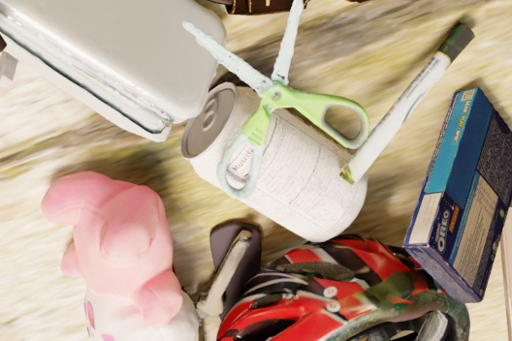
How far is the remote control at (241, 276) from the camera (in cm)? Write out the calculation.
Opposite edges: (215, 225), (231, 308)
Real size across the view ≈ 7.6 cm
Size in the image = √((231 − 215)² + (308 − 225)²) = 85 px
Focal length ≈ 890 px
Distance = focal length × real size ÷ size in the image = 890 × 7.6 ÷ 85 = 79.6 cm
